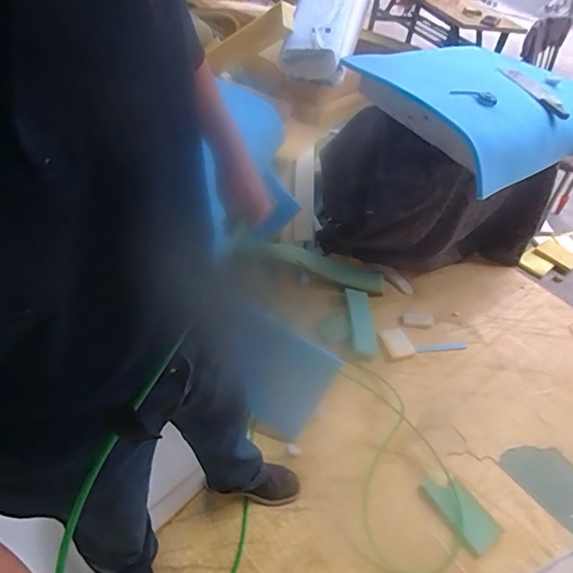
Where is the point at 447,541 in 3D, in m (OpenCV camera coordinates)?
(0.426, 0.676, 1.235)

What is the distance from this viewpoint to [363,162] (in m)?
1.754

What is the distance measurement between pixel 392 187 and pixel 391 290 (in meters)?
0.465

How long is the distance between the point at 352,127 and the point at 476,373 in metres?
1.034

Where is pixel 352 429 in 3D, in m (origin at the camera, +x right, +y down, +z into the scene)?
(0.205, 0.443, 1.438)

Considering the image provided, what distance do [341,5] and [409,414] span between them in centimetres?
214.4

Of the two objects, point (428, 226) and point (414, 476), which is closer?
point (414, 476)

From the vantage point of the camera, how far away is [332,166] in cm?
190.5

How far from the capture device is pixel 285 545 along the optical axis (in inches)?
48.61

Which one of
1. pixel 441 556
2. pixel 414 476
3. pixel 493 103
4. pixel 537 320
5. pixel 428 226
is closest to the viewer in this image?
pixel 441 556

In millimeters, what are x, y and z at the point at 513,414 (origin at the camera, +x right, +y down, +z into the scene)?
(753, 422, 1541)

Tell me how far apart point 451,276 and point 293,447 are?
108.2cm

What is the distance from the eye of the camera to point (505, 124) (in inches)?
58.02

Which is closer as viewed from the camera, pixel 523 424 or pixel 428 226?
pixel 523 424

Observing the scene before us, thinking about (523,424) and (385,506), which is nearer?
(385,506)

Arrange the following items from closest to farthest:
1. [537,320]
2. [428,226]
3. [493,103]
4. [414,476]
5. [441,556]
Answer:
[441,556] < [414,476] < [493,103] < [428,226] < [537,320]

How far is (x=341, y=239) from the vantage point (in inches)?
79.32

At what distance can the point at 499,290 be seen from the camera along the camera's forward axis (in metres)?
2.031

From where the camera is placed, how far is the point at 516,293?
2.026 m

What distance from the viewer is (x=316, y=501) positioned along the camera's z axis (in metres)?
1.324

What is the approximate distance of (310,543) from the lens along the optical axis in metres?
1.244

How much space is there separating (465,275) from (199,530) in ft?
4.888

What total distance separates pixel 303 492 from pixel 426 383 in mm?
570
